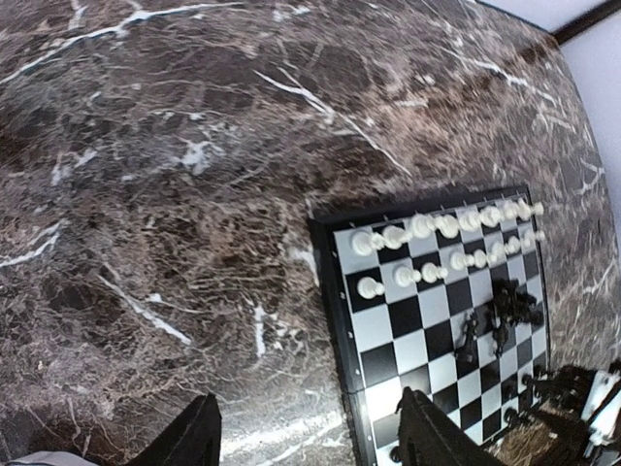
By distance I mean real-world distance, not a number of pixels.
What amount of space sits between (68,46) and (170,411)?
329mm

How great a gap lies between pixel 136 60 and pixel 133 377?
10.24 inches

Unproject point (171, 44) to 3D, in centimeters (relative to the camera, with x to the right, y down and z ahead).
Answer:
(-11.7, -17.0, 24.9)

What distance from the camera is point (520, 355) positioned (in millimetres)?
301

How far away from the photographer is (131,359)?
21.4 cm

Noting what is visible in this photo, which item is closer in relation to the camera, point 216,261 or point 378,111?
point 216,261

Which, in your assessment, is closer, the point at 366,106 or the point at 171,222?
the point at 171,222

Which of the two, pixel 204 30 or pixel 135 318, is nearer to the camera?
pixel 135 318

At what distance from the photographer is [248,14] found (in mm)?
274

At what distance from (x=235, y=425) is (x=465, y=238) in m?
0.261

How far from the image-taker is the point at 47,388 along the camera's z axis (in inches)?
7.43

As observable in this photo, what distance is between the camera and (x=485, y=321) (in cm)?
28.9

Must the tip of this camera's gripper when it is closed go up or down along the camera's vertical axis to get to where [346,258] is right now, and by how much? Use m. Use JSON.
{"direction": "up", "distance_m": 0.035}

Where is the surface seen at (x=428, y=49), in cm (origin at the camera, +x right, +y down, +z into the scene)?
(15.0, -22.0, 33.6)

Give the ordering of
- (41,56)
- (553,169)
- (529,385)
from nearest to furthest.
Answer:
(41,56), (529,385), (553,169)

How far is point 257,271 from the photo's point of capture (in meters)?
0.250

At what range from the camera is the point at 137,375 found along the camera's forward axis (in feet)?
0.701

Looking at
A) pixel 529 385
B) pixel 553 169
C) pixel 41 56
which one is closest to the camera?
pixel 41 56

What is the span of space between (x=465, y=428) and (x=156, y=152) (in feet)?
1.253

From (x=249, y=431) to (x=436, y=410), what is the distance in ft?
0.673

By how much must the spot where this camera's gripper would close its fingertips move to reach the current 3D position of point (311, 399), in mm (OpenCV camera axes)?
(6, 80, 157)

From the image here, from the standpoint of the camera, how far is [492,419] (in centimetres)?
28.2

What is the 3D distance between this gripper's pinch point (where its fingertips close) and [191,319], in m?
0.163

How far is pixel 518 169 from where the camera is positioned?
35.5 cm

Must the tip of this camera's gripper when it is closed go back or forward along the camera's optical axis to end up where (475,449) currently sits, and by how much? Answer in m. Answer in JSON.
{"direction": "back", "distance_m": 0.036}

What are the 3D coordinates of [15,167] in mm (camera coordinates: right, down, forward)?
(-237, -55, 200)

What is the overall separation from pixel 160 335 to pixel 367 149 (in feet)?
0.762
